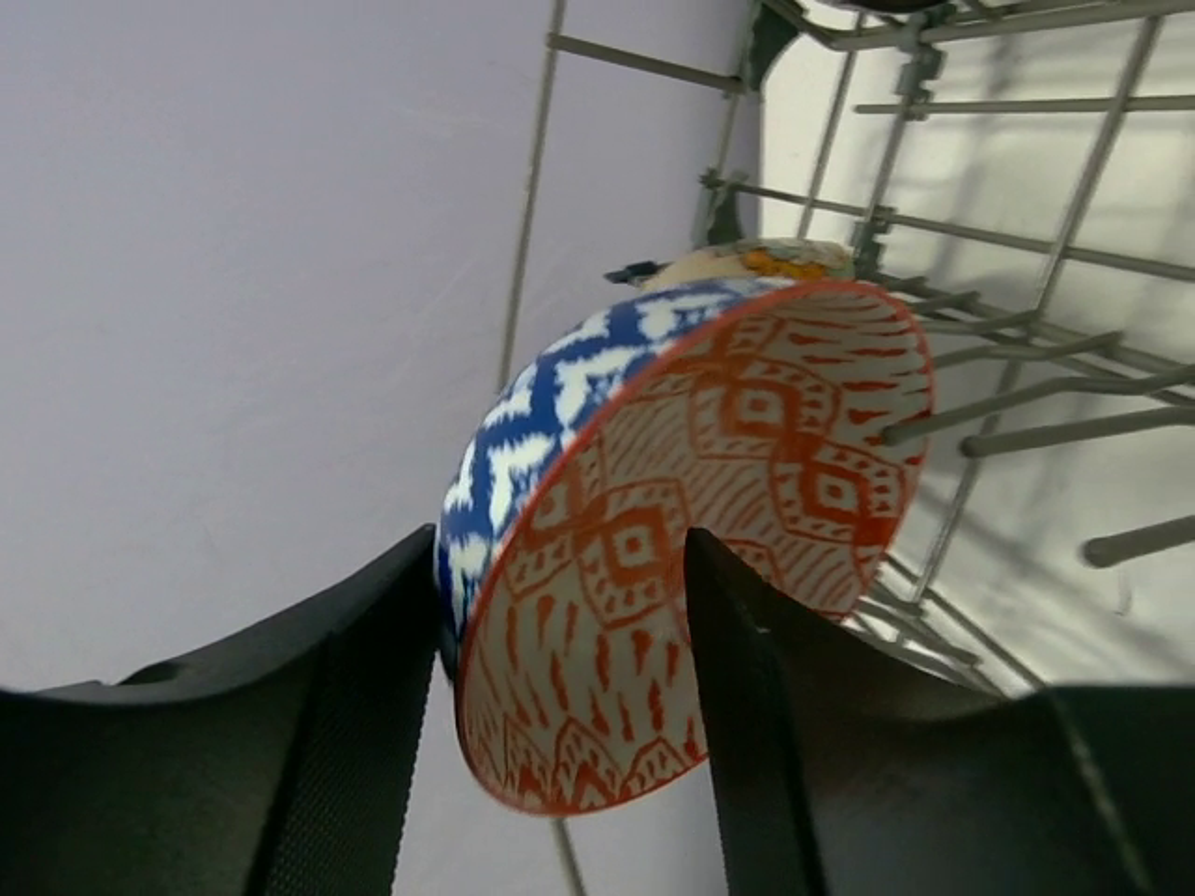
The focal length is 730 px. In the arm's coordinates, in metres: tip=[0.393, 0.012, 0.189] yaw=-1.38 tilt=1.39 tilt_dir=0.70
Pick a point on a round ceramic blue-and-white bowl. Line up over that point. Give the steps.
Round ceramic blue-and-white bowl: pixel (747, 430)
Spot straight below the gripper: (1123, 552)
Gap right in the picture ≈ -0.002 m
Gap up in the picture ≈ 0.027 m
Picture right, in the arm's axes = (cos(yaw), sin(yaw)) = (cos(-1.38), sin(-1.38)) = (0.190, -0.982)
Picture up, in the arm's axes = (-sin(yaw), cos(yaw)) = (0.982, 0.190)
Move = gap right × picture right + gap up × picture up = -0.002 × (0.190, -0.982) + 0.027 × (0.982, 0.190) = (0.026, 0.007) m
New position = tip + move = (0.393, 0.012) + (0.026, 0.007) = (0.419, 0.019) m
Distance to move = √(0.026² + 0.007²) = 0.027 m
Lined up before the move (within 0.02 m)? 0.027 ≥ 0.02, so no
